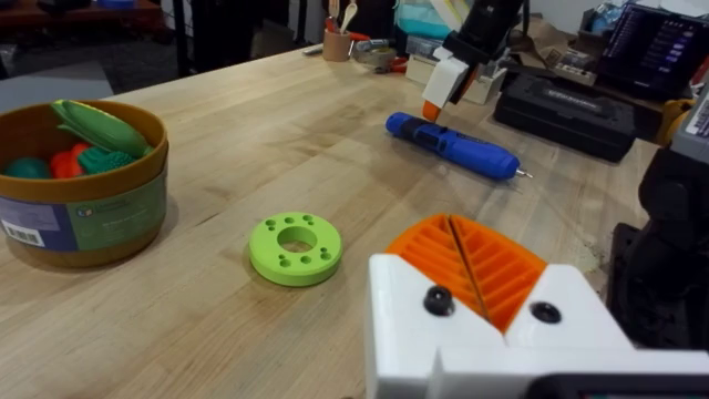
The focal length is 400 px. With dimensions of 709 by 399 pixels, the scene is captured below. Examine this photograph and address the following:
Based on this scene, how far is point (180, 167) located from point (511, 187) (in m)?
0.402

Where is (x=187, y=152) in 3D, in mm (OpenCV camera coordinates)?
(-189, -59, 466)

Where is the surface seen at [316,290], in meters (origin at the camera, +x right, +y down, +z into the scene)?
(-0.029, 0.073, 0.336)

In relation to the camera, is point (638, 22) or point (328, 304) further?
point (638, 22)

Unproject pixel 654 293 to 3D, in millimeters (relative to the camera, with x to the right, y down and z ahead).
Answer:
(292, 86, 389)

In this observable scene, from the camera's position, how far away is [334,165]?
0.490m

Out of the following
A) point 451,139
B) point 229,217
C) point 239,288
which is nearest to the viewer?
point 239,288

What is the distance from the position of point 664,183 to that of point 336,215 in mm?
298

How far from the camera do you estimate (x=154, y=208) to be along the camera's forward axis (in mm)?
328

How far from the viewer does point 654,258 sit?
386 millimetres

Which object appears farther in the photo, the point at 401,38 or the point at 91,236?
the point at 401,38

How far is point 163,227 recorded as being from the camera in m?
0.367

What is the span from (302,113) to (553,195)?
14.17 inches

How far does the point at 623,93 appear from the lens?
1.118 metres

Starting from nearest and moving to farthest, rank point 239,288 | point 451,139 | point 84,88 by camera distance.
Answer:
point 239,288 → point 451,139 → point 84,88

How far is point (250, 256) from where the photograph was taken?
341 mm

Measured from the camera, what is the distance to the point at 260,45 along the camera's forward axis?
2.080 metres

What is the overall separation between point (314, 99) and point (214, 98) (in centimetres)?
14.8

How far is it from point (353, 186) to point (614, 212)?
341 millimetres

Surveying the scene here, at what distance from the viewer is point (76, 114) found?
321 millimetres

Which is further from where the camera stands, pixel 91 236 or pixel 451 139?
pixel 451 139

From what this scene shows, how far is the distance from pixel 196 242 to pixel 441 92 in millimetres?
343

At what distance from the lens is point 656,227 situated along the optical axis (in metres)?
0.379
